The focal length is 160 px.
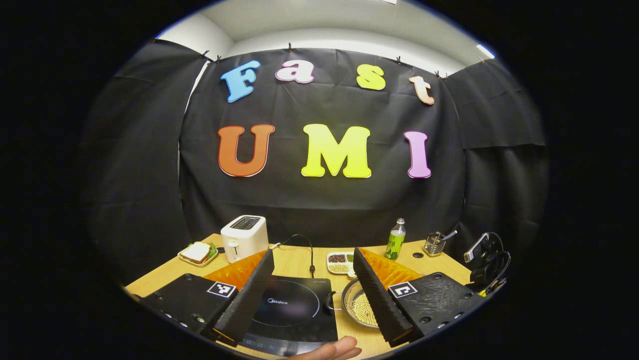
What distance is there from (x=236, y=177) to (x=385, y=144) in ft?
2.533

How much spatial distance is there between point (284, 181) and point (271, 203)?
140 mm

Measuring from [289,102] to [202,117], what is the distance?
1.698 ft

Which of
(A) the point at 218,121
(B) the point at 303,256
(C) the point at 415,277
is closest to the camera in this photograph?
(C) the point at 415,277

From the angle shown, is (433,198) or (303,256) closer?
(303,256)

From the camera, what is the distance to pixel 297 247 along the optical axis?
65.2 centimetres

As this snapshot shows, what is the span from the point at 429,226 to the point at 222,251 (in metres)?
1.037

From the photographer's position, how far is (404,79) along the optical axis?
70.0 centimetres

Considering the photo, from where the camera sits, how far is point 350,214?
2.458 feet

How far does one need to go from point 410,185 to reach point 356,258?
2.422ft

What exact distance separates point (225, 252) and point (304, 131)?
2.242 feet

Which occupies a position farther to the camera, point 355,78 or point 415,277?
point 355,78

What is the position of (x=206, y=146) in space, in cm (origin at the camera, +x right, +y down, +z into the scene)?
(-59.8, -21.5, 68.6)

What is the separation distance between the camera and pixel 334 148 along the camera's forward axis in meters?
0.755

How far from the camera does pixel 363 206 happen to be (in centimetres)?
74.7

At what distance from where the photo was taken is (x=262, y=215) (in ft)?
2.428

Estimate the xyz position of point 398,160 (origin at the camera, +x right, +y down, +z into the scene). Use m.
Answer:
(0.407, -0.122, 0.726)

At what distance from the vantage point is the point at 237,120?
0.703 metres

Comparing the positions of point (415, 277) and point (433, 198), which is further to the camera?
point (433, 198)

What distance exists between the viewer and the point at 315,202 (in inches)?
29.74

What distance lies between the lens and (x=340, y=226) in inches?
29.60

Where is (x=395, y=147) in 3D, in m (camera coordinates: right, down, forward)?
(0.395, -0.201, 0.727)

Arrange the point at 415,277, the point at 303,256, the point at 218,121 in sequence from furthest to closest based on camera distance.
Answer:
1. the point at 218,121
2. the point at 303,256
3. the point at 415,277
